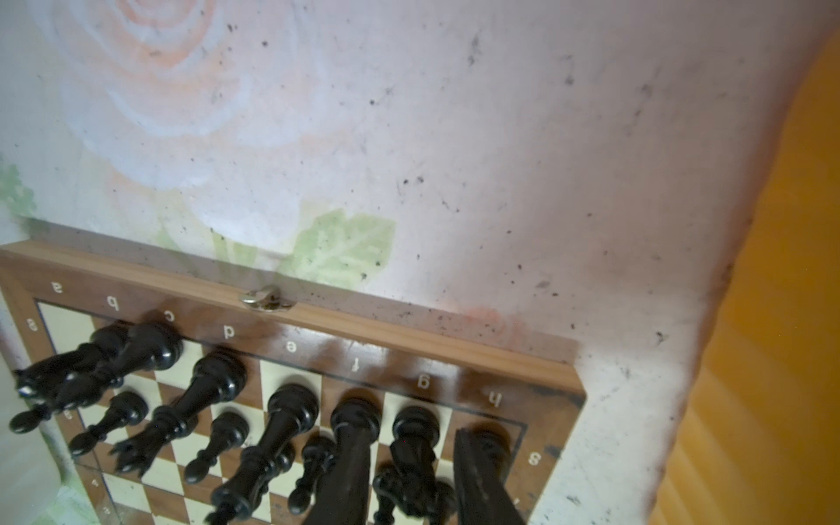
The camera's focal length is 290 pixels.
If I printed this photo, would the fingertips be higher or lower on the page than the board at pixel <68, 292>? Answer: The fingertips are lower in the photo.
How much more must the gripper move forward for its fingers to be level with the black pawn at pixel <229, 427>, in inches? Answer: Around 1 inch.
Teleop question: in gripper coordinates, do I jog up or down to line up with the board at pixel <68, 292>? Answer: Move the gripper up.
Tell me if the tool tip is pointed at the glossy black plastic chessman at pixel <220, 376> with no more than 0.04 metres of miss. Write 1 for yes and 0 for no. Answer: 0
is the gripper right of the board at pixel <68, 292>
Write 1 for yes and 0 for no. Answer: 1
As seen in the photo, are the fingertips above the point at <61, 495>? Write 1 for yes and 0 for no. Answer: 1.
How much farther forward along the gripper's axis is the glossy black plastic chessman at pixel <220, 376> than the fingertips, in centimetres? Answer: Around 2 centimetres.
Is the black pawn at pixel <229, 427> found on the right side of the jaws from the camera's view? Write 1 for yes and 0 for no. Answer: 0
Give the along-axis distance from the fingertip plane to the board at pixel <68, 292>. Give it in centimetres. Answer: Around 4 centimetres.
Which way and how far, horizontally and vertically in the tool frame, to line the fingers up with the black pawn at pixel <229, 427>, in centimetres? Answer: Move 8 centimetres left and 2 centimetres down.
